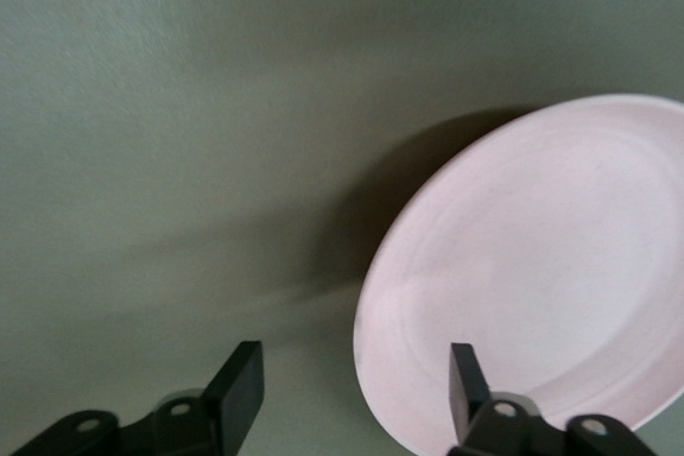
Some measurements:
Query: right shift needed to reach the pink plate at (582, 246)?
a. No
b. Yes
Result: b. Yes
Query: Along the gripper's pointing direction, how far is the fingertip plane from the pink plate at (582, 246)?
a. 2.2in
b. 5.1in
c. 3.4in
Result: a. 2.2in
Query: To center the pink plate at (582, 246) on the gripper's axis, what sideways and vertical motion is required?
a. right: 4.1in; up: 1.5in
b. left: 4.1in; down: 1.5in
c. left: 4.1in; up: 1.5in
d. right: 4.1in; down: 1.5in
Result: a. right: 4.1in; up: 1.5in
